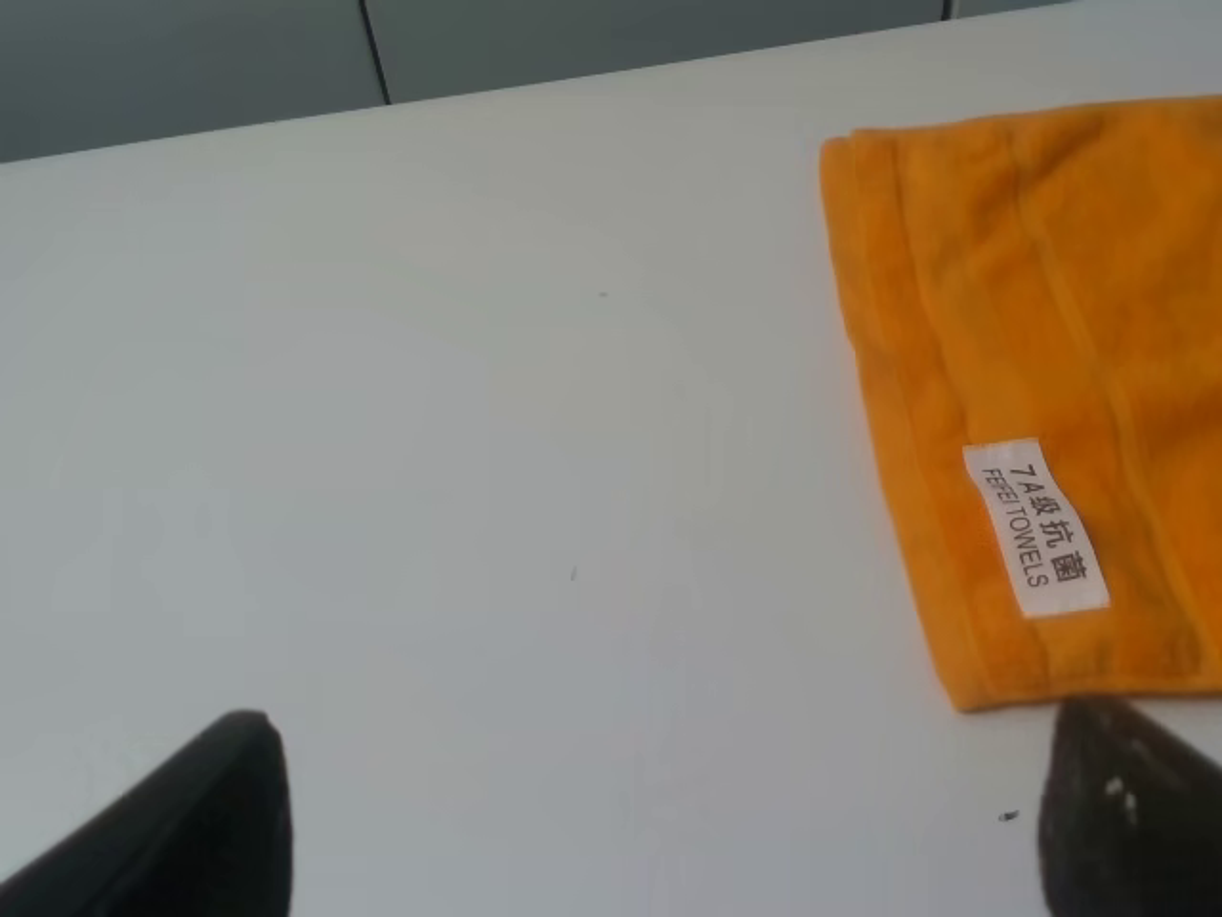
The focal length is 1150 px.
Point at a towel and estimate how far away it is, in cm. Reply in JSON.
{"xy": [1028, 258], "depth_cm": 52.9}
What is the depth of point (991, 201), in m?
0.547
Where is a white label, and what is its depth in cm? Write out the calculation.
Location: (1054, 572)
Edge pixels: (999, 541), (1074, 512)
Apparent size = √((1074 - 999)² + (541 - 512)²) = 80 px
Actual size ≈ 3.0 cm
Distance = focal length · actual size / apparent size = 1150 · 3.0 / 80 = 43.1 cm
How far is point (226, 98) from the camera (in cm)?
78.6
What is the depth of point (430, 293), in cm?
56.0
